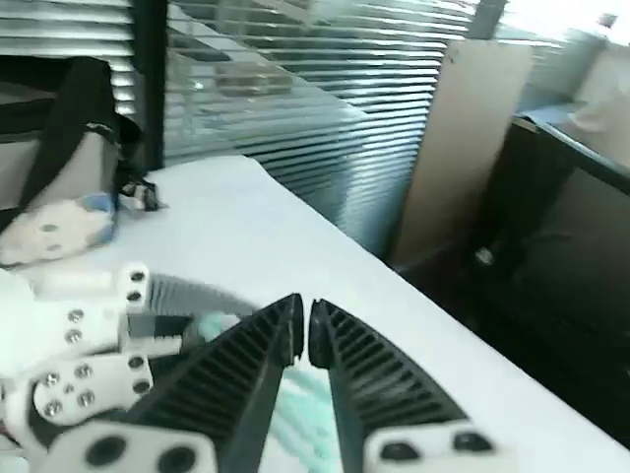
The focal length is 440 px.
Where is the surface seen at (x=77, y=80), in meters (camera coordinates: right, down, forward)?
(-0.260, -0.165, 0.469)

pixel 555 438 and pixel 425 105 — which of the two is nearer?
pixel 555 438

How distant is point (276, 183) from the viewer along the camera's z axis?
2.570 ft

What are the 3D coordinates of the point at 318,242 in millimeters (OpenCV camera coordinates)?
(-9, 9, 672)

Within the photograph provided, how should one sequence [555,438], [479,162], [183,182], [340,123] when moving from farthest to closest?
[479,162], [340,123], [183,182], [555,438]

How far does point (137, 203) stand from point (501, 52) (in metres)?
1.064

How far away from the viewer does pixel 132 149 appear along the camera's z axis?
550mm

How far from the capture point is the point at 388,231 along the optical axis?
1.374 m

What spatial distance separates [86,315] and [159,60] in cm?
60.6

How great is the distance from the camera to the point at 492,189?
62.23 inches

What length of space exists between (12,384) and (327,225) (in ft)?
1.908

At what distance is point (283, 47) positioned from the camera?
0.834 m

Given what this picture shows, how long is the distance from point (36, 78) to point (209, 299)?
45.3 cm

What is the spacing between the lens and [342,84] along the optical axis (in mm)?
969

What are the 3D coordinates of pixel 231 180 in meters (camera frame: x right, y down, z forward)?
(-0.161, -0.097, 0.769)

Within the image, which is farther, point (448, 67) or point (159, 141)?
point (448, 67)

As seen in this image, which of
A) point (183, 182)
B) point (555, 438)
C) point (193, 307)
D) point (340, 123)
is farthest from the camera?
point (340, 123)

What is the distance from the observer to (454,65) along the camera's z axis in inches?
43.81

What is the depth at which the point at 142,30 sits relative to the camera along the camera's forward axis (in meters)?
0.641

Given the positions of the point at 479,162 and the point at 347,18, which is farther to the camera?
the point at 479,162

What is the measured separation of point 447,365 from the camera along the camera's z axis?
0.527 meters

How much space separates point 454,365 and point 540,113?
4.409ft

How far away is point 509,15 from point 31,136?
1199 mm
